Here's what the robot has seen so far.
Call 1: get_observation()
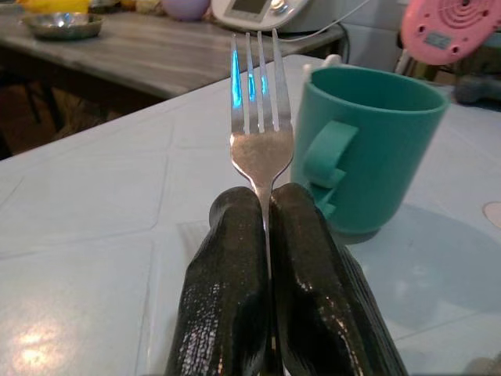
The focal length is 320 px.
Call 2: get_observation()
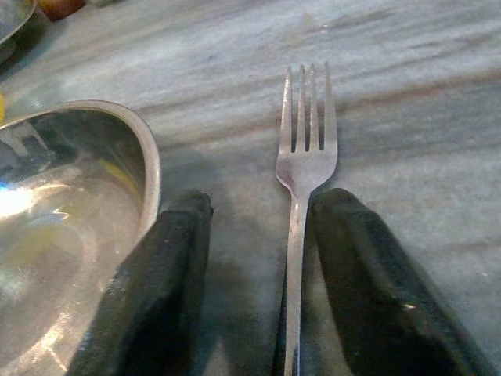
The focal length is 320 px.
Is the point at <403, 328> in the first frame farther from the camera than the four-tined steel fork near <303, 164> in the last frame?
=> Yes.
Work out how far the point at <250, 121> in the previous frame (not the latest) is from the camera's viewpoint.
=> 12.7 cm.
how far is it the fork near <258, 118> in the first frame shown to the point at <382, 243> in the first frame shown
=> 12.9 cm.
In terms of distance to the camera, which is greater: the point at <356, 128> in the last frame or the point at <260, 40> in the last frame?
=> The point at <260, 40> in the last frame.
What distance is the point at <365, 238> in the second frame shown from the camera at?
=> 7.6 cm.
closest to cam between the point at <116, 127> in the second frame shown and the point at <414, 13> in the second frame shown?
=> The point at <116, 127> in the second frame shown.
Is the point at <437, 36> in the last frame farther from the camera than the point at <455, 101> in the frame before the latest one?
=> No.
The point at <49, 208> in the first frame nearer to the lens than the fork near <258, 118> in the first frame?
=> No.
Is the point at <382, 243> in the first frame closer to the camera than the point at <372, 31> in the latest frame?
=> No.
